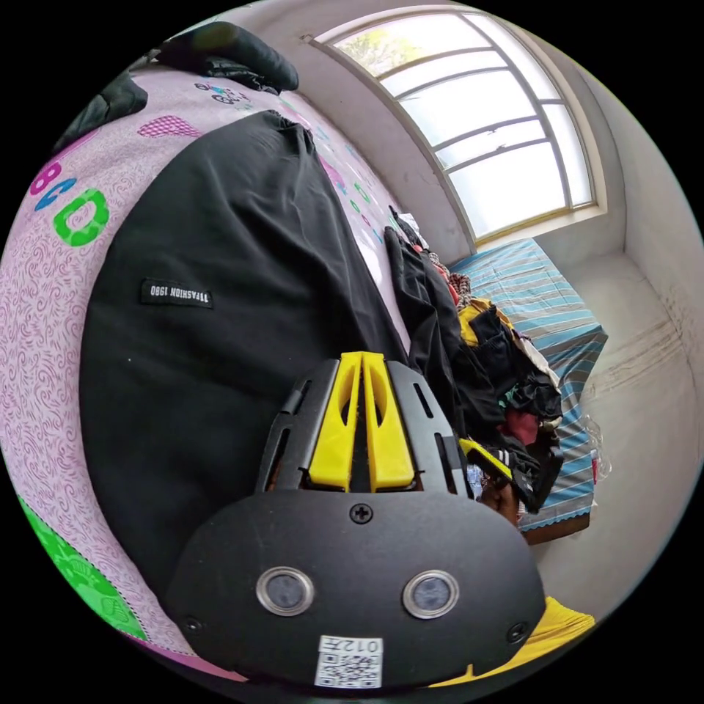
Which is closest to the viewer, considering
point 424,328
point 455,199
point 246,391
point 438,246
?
point 246,391

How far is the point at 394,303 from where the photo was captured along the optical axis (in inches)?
18.68

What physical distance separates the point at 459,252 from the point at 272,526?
2.54m

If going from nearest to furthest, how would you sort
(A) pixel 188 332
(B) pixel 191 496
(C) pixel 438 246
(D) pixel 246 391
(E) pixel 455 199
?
1. (B) pixel 191 496
2. (A) pixel 188 332
3. (D) pixel 246 391
4. (E) pixel 455 199
5. (C) pixel 438 246

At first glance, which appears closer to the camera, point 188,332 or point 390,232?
point 188,332

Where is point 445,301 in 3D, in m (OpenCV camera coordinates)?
(0.314, -0.196, 0.657)

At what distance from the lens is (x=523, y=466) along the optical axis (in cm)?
48.1

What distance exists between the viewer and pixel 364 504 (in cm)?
4.9

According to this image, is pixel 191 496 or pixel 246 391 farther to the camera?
pixel 246 391

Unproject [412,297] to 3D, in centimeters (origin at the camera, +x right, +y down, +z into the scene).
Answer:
(13.8, -14.4, 46.7)

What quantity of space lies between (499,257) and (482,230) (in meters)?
0.54

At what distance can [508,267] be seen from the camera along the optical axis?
150.1 cm

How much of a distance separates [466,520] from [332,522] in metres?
0.04

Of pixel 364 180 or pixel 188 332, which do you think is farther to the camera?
pixel 364 180

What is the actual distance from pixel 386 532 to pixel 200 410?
120mm

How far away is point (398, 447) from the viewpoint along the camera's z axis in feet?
0.23

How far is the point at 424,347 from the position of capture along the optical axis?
41.8 cm

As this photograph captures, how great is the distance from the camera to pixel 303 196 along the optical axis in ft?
0.81

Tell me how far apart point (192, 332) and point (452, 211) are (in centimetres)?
230.8

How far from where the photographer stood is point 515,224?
1657 millimetres

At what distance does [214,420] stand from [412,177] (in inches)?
85.80

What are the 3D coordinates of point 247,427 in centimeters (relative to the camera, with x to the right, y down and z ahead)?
(-7.3, 4.7, 12.6)

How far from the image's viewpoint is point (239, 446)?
0.12 metres
